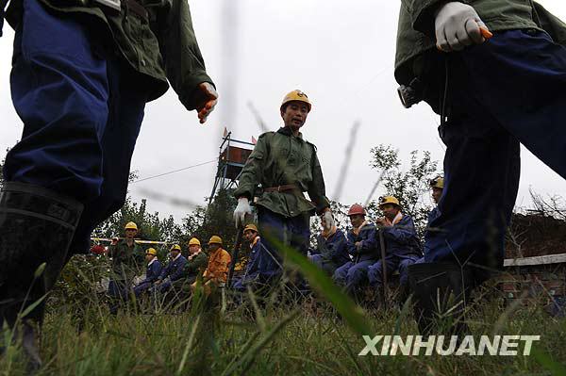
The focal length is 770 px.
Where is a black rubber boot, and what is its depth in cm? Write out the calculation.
Pixel: (441, 297)
Edges: (435, 263), (446, 335)
Apparent span = sqrt((446 - 435)^2 + (335 - 263)^2) = 73 px
Physical span: about 31.9 cm
Distance = focal length * physical span / apparent span = 770 * 31.9 / 73 = 336.5 cm
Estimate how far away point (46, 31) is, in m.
3.07
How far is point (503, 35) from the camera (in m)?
3.23
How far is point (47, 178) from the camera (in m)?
2.94
